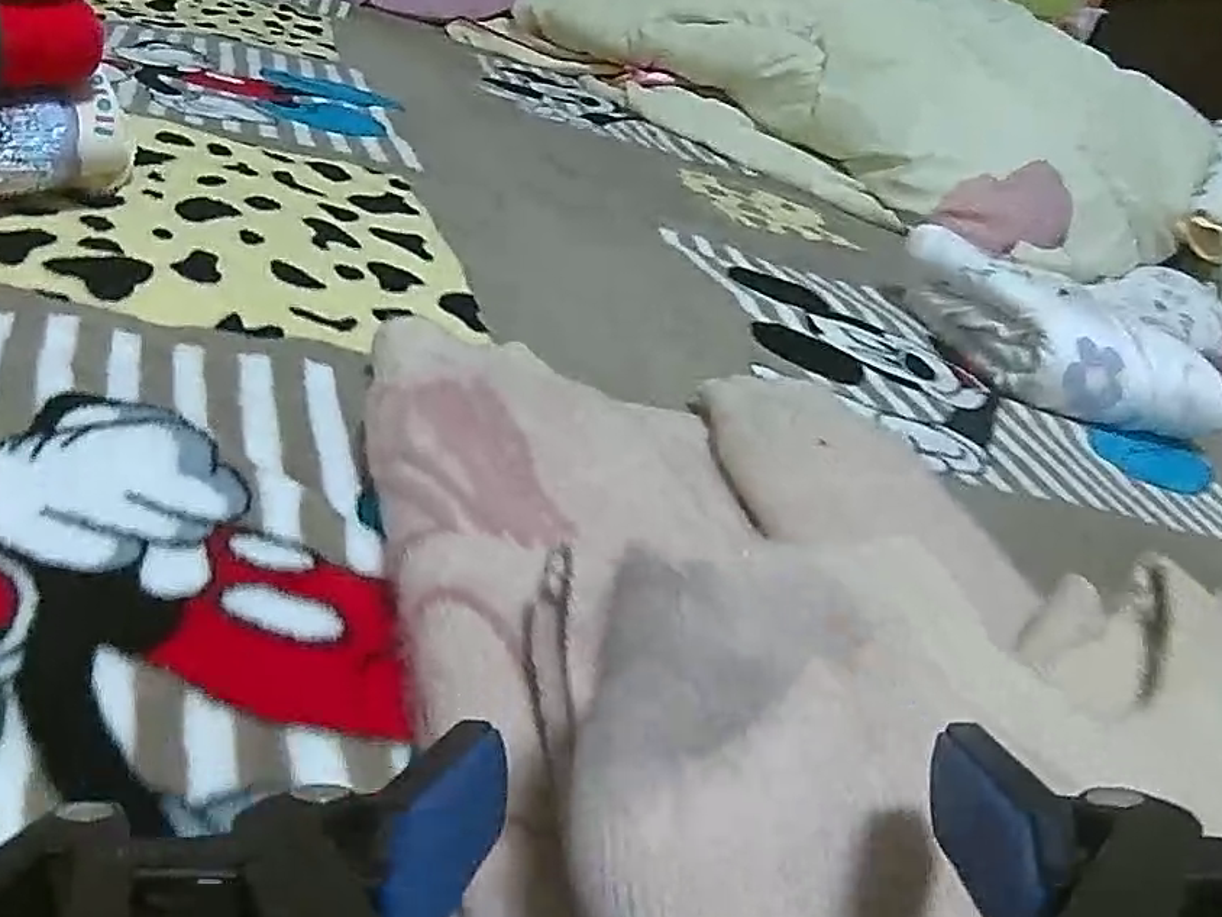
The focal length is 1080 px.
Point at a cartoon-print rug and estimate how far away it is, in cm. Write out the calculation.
Pixel: (833, 331)
Edge pixels: (669, 245), (1170, 529)
Size in the image = √((1170 - 669)² + (529 - 245)²) = 576 px
True size ≈ 34.9 cm
Depth = focal length × true size / size in the image = 1080 × 34.9 / 576 = 65.4 cm
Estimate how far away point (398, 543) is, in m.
0.270
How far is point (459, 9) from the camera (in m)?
1.197
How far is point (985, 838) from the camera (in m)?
0.111
